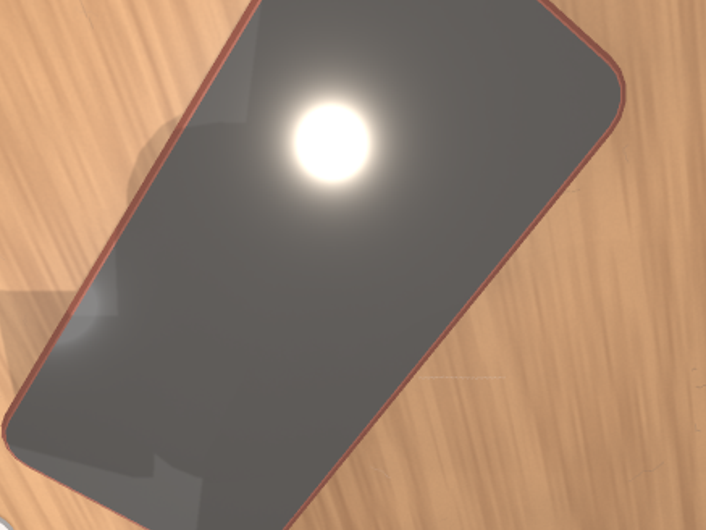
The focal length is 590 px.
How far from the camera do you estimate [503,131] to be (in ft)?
0.419

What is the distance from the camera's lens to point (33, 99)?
0.434 feet

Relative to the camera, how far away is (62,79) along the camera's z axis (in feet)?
0.432

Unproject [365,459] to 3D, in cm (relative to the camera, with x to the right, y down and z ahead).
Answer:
(0.4, 5.2, 15.4)

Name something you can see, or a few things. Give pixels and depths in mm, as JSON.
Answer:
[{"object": "phone", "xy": [314, 225], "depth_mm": 131}]

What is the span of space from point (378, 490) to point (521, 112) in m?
0.102

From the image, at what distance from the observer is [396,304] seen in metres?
0.136

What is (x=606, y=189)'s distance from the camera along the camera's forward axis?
13.9 centimetres

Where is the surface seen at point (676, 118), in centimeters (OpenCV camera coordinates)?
(7.3, -3.2, 13.6)

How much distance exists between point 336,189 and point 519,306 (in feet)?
0.177

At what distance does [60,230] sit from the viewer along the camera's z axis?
139mm

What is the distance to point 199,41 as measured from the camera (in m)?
0.131

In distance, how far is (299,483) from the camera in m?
0.146
